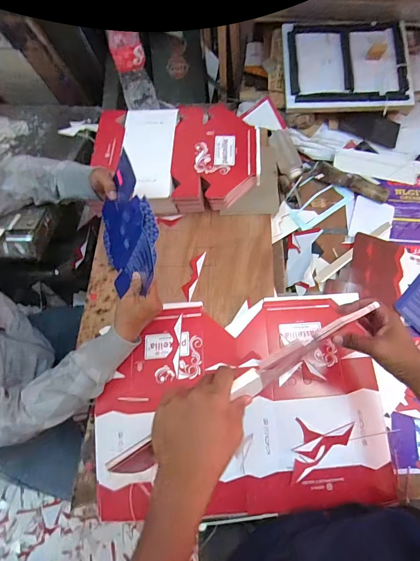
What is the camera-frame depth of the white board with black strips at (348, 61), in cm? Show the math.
Opposite edges: (283, 68), (410, 69)
Actual size parallel to the image plane ~ 34.0 cm
Size in the image = sqrt((410 - 283)**2 + (69 - 68)**2) = 127 px
Focal length ~ 320 px
Distance = focal length * actual size / size in the image = 320 * 34.0 / 127 = 85.7 cm
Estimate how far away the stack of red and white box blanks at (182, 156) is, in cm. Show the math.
Opposite edges: (90, 163), (259, 154)
Actual size parallel to the image plane ~ 41.7 cm
Size in the image = sqrt((259 - 90)**2 + (163 - 154)**2) = 169 px
Distance = focal length * actual size / size in the image = 320 * 41.7 / 169 = 79.0 cm
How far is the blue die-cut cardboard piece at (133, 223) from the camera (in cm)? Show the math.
Opposite edges: (122, 150), (129, 289)
Actual size parallel to the image plane ~ 26.2 cm
Size in the image = sqrt((129 - 122)**2 + (289 - 150)**2) = 139 px
Distance = focal length * actual size / size in the image = 320 * 26.2 / 139 = 60.3 cm
